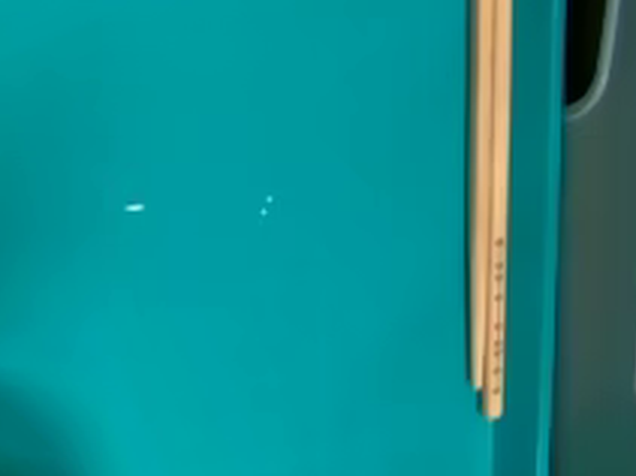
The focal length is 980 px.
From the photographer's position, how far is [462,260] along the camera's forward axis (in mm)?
381

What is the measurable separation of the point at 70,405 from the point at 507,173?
17.7 centimetres

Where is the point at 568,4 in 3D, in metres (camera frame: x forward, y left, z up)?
(0.360, -0.082, 0.079)

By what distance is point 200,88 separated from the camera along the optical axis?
1.043 feet

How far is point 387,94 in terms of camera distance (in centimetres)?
34.9

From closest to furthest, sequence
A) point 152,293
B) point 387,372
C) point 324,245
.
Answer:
1. point 152,293
2. point 324,245
3. point 387,372

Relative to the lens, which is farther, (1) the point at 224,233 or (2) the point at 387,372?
(2) the point at 387,372

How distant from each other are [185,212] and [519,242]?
0.424ft

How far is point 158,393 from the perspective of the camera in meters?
0.338

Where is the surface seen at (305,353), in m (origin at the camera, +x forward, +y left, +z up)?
(0.361, 0.005, -0.042)

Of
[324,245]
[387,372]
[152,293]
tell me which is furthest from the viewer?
[387,372]

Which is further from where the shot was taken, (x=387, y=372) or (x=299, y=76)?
(x=387, y=372)

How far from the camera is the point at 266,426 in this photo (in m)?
0.361

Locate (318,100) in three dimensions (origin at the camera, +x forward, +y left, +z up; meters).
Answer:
(0.338, 0.001, 0.046)

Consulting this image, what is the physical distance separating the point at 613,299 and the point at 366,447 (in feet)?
0.334

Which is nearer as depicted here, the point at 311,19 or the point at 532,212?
the point at 311,19

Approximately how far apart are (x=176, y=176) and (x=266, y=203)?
3.4 cm

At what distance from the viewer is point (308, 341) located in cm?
36.0

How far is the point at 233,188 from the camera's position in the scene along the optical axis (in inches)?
13.04

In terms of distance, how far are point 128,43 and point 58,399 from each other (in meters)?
0.120

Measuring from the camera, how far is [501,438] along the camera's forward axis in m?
0.408

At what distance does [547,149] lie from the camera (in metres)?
0.371

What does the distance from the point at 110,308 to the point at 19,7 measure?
0.102 meters
